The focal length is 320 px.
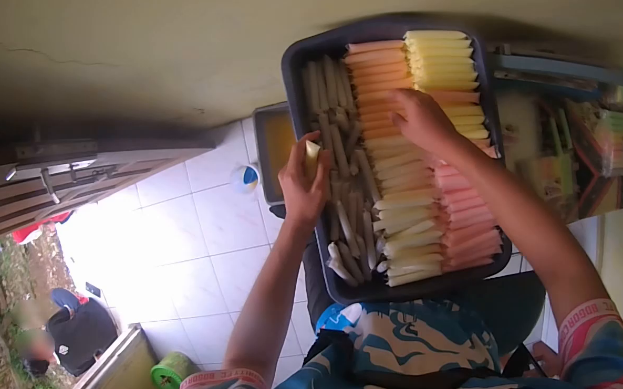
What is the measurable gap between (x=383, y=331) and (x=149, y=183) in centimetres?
140.6

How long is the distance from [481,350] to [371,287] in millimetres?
246

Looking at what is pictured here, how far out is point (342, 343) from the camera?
0.408m

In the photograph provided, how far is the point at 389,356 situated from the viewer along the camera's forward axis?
34.6cm

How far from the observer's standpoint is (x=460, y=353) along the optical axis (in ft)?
1.201

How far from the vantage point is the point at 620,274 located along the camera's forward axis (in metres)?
0.918

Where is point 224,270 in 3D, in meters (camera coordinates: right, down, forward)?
(-0.422, 0.355, 1.481)

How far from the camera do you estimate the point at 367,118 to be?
1.978ft

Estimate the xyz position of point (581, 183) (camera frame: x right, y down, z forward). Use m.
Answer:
(0.709, -0.050, 0.635)

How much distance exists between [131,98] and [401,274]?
76.9 cm

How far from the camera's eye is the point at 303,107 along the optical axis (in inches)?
22.50

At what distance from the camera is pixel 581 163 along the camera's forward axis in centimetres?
63.1

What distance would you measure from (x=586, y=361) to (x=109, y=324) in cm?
255.8

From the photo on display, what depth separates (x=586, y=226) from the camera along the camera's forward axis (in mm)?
1017

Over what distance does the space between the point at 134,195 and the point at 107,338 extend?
1191mm

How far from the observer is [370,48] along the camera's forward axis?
54.8cm

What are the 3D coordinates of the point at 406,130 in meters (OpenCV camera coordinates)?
(0.143, -0.099, 0.474)

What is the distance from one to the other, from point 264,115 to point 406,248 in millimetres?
913
